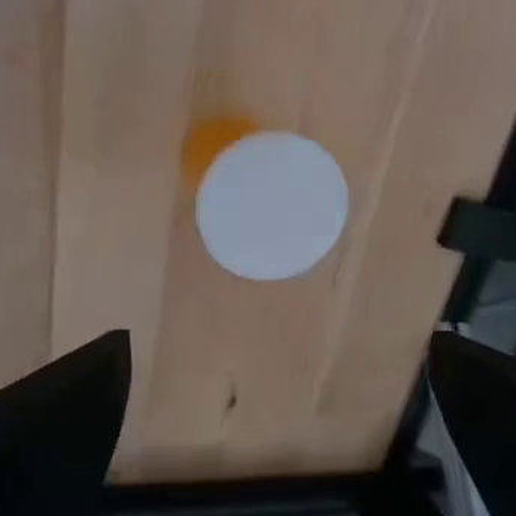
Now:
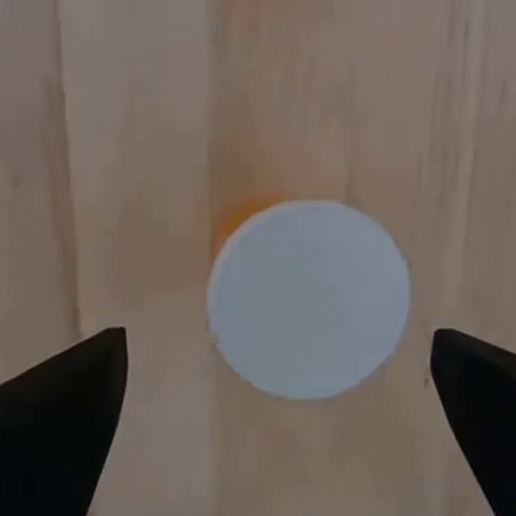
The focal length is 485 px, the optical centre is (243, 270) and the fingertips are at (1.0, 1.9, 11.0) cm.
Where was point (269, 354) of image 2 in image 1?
[239, 244]
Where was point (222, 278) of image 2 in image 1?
[212, 190]
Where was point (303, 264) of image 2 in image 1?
[274, 183]
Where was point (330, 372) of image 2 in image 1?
[282, 264]
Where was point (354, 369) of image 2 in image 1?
[295, 263]
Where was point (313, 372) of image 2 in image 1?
[270, 262]
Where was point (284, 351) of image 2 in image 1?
[251, 244]
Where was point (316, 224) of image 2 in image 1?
[288, 153]
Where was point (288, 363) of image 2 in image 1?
[252, 253]
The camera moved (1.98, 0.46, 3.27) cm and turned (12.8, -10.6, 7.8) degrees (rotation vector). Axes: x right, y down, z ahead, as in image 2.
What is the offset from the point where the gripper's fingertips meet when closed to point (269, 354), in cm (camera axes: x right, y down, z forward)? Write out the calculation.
Match in image 1: (239, 244)
Lens distortion: small
Without the rotation = (239, 244) rotated by (-12.8, 10.6, -7.8) degrees = (334, 348)
Parallax in x = 334 - 269 = 65 px
Pixels from centre = 334 - 243 = 91 px
Depth = (focal length * move right - pixels from centre * move ahead) / parallax = (485 * 1.98 - 91 * 3.27) / 65 = (960.3 - 297.57) / 65 = 662.73 / 65 = 10.2 cm
Right of the camera = (x - centre x) * depth / focal length = (269 - 243) * 10.2 / 485 = 0.5 cm
Down from the camera = (y - centre y) * depth / focal length = (354 - 270) * 10.2 / 485 = 1.8 cm
From the fingertips = (right, down, depth) - fingertips = (0.5, 1.8, 10.2) - (1.0, 1.9, 11.0) = (-0.5, -0.1, -0.8) cm
Between the fingers? yes
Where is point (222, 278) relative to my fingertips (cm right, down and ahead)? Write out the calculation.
Match in image 1: (212, 190)
Lens distortion: small
Without the rotation = (212, 190) rotated by (-12.8, 10.6, -7.8) degrees = (299, 298)
Parallax in x = 299 - 222 = 77 px
Pixels from centre = 299 - 243 = 56 px
Depth = (focal length * move right - pixels from centre * move ahead) / parallax = (485 * 1.98 - 56 * 3.27) / 77 = (960.3 - 183.12) / 77 = 777.18 / 77 = 10.1 cm
Right of the camera = (x - centre x) * depth / focal length = (222 - 243) * 10.1 / 485 = -0.4 cm
Down from the camera = (y - centre y) * depth / focal length = (278 - 270) * 10.1 / 485 = 0.2 cm
From the fingertips = (right, down, depth) - fingertips = (-0.4, 0.2, 10.1) - (1.0, 1.9, 11.0) = (-1.4, -1.7, -0.9) cm
Between the fingers? no
